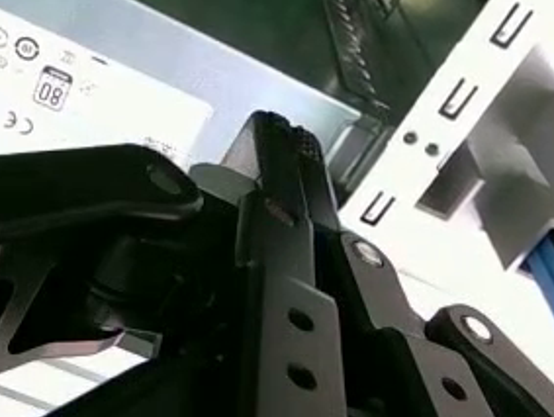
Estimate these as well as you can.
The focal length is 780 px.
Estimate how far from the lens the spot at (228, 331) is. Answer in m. 0.095 m.
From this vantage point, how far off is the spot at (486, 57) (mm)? 196 mm.
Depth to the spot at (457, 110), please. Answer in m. 0.204 m.
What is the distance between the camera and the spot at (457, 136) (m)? 0.208 m.
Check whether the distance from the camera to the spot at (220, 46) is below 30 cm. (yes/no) Yes.
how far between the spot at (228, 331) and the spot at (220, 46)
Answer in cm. 12.8 cm.
